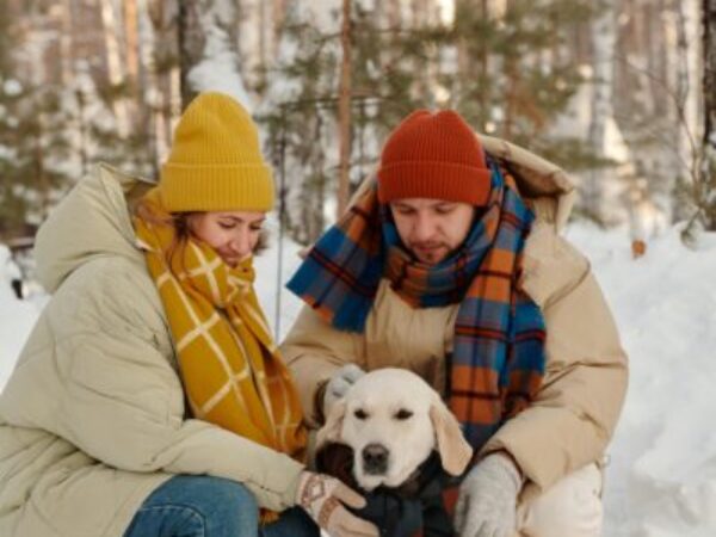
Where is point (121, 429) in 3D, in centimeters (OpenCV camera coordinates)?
(-58, 39, 247)

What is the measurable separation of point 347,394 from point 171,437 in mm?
489

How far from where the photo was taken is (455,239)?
3059 mm

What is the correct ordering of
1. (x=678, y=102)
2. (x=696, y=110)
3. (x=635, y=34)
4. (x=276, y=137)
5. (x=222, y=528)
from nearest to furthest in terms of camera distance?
(x=222, y=528) < (x=678, y=102) < (x=276, y=137) < (x=696, y=110) < (x=635, y=34)

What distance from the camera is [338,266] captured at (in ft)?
10.6

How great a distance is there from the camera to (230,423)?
8.79 ft

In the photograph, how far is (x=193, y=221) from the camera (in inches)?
112

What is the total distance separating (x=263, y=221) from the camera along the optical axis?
2.96 m

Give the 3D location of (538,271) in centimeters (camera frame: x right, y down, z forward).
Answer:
(55, 1, 304)

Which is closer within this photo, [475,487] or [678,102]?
[475,487]

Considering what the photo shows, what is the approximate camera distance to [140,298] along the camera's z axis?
2613 mm

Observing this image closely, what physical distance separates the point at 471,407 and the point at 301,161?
6.26m

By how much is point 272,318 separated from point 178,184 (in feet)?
12.3

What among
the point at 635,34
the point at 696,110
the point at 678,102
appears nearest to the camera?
the point at 678,102

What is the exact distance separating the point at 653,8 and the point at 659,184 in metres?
12.8

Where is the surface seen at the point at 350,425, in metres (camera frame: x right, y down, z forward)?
(-0.02, 0.41, 2.64)

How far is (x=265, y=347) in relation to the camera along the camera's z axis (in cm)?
292

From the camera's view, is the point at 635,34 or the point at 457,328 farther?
the point at 635,34

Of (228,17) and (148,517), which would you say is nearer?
(148,517)

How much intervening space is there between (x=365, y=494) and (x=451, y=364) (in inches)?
22.9

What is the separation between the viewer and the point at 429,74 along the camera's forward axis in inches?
410

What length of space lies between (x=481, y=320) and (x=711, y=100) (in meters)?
4.21

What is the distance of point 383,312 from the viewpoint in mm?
3229
